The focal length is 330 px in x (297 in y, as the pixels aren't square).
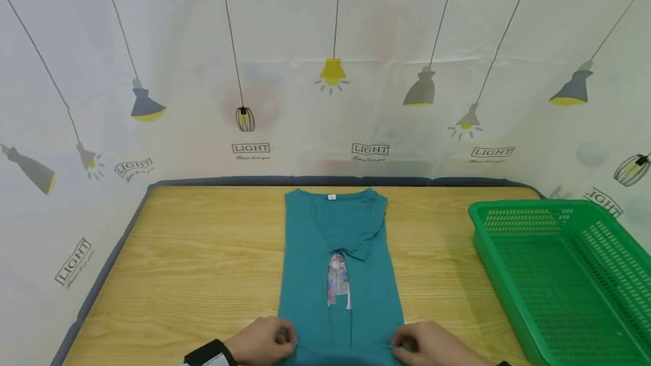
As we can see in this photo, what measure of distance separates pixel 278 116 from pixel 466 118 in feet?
1.361

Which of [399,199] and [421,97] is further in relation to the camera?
[399,199]

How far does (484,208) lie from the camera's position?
689 mm

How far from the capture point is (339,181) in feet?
2.926

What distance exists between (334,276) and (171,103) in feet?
1.696

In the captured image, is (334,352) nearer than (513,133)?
Yes

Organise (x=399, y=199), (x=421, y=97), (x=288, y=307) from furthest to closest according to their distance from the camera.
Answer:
(x=399, y=199), (x=421, y=97), (x=288, y=307)

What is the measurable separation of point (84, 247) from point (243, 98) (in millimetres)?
445

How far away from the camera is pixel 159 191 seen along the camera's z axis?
0.836 metres

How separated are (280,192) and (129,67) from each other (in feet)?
1.467

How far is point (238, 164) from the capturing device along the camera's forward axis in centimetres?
83.1

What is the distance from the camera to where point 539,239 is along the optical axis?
73.4cm

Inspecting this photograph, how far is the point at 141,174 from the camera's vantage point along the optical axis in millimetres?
780

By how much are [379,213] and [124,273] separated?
581 millimetres

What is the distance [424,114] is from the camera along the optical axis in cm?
73.7

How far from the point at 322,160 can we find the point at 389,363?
0.507 metres

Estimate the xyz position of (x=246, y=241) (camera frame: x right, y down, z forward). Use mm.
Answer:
(-180, 148, 728)

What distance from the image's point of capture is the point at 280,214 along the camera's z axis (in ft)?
2.577

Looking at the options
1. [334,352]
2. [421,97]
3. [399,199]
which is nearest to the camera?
[334,352]

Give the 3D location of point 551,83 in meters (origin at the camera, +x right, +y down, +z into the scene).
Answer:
(0.435, -0.214, 0.681)

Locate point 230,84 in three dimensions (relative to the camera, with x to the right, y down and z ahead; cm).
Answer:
(-19.5, -22.6, 66.5)

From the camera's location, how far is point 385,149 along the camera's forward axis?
0.812 meters
